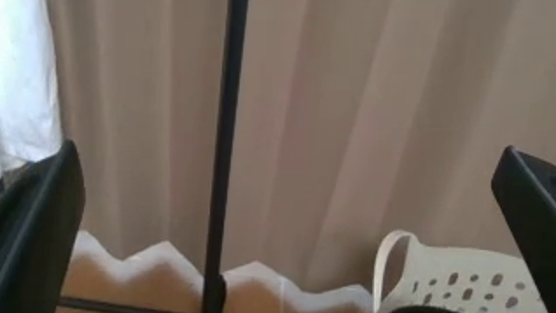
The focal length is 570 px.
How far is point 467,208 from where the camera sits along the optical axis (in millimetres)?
995

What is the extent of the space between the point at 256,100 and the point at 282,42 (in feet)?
0.332

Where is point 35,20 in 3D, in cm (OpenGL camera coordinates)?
(-32.7, 18.4, -75.7)

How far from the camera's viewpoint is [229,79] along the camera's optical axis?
0.658 meters

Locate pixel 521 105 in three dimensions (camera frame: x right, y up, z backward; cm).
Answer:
(37.5, 7.7, -89.7)

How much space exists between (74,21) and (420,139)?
57.7 centimetres

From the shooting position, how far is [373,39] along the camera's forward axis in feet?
2.792

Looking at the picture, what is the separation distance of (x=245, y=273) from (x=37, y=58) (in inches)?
23.31

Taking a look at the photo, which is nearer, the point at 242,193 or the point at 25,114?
the point at 25,114

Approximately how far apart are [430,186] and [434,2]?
30.4 centimetres

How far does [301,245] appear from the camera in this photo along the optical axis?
42.28 inches

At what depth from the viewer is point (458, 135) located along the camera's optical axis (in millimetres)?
913

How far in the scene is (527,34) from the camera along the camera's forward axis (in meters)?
0.831

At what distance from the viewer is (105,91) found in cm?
89.5

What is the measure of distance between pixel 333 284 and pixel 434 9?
1.815 feet

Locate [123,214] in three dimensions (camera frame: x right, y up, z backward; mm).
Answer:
(-289, -108, -1036)

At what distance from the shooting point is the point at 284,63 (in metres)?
0.926

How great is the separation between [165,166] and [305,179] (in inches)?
10.43

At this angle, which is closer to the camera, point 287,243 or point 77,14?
point 77,14

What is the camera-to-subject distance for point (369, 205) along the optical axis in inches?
40.62

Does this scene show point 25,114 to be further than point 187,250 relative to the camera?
No
